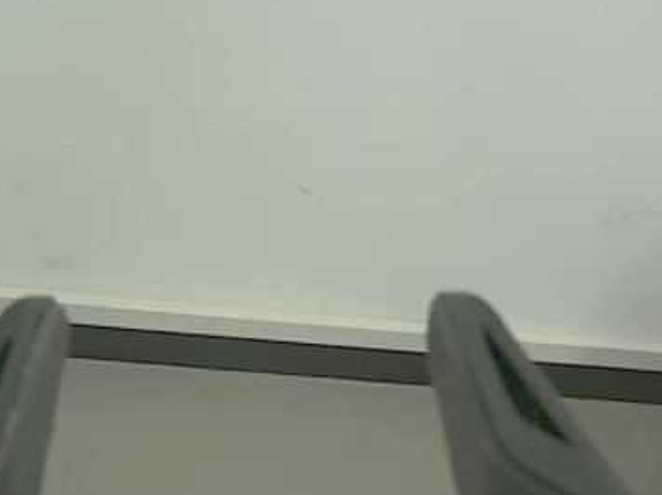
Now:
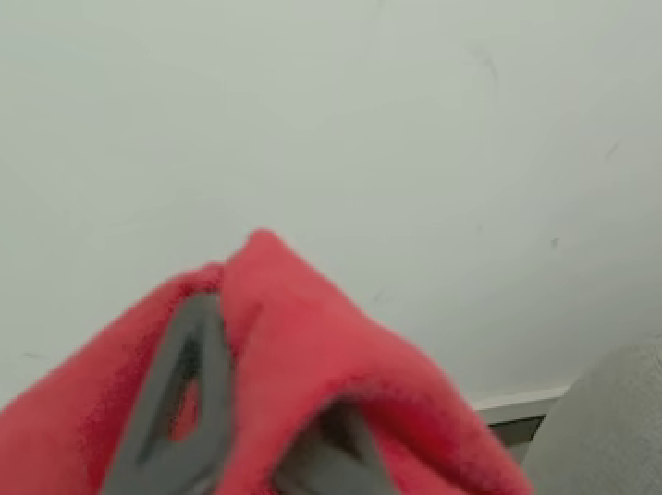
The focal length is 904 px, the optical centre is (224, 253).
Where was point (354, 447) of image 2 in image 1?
on the gripper
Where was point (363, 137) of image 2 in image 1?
out of view
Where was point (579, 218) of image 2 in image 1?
out of view
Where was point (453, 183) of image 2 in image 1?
out of view
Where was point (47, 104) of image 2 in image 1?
out of view
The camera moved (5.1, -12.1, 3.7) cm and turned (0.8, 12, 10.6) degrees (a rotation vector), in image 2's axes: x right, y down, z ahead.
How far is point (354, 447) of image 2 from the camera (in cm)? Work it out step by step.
Match in image 1: it moves with the camera, so can't triangulate
Estimated depth ≈ 8.4 cm
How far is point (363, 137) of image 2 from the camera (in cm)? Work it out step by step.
Match in image 1: out of view, so can't triangulate
Estimated depth ≈ 71.7 cm
